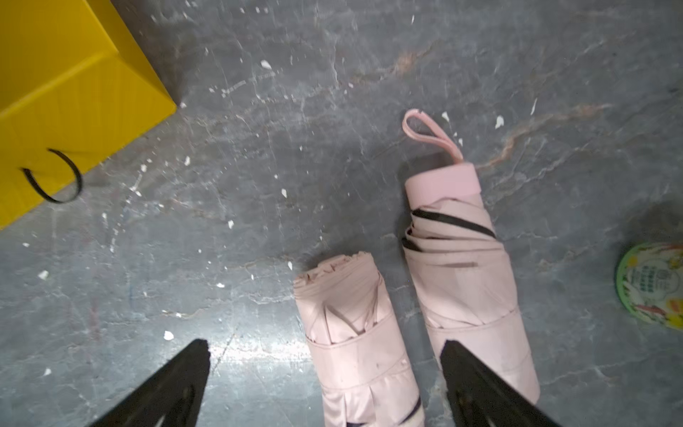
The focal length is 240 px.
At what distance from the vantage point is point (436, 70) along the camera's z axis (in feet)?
0.695

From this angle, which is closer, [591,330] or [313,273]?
[313,273]

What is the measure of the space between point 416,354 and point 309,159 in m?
0.177

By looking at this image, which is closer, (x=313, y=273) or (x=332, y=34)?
(x=313, y=273)

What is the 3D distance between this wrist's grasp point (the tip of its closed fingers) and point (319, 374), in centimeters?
8.9

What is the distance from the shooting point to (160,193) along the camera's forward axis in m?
0.199

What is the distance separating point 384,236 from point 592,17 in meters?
0.269

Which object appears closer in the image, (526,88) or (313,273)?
(313,273)

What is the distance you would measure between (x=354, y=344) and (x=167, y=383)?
0.359 feet

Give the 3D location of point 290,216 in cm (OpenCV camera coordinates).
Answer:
(-3.3, 0.2, 20.2)

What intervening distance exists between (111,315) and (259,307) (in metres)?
0.119

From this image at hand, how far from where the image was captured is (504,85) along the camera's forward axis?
8.39 inches

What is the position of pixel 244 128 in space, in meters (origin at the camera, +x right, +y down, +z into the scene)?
(-0.072, -0.068, 0.204)

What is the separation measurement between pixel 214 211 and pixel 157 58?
0.132 metres

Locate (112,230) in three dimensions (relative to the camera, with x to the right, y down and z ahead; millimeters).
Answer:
(-178, 12, 197)

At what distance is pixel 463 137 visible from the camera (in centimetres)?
21.0

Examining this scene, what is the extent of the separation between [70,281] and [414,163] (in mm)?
298

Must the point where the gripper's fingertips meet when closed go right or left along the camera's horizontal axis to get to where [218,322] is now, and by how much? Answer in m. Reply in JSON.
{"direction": "left", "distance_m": 0.091}

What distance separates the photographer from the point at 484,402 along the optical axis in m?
0.070

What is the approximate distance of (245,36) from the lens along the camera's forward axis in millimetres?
208

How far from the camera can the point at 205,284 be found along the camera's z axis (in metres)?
0.197

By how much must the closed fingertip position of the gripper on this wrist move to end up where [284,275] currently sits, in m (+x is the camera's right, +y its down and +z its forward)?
(-0.038, -0.003, 0.104)

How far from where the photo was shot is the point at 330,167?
20.5cm

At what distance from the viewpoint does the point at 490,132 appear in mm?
211

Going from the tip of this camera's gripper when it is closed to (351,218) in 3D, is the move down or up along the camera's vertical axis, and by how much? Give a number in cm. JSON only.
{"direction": "up", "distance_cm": 4.7}
